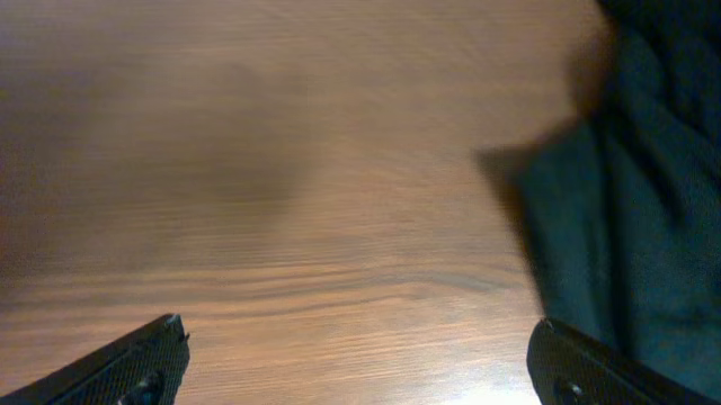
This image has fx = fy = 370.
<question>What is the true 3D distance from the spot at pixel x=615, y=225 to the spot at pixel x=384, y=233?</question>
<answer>~15.6 centimeters</answer>
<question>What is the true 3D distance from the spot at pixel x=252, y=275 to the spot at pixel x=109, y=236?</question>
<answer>~9.0 centimeters</answer>
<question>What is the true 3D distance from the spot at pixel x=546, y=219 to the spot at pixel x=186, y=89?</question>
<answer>~25.6 centimeters</answer>
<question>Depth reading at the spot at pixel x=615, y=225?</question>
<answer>~24.3 centimeters</answer>
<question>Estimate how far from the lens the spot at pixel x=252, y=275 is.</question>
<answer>~22.1 centimeters</answer>
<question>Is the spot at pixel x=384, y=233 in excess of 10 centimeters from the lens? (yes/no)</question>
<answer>yes</answer>
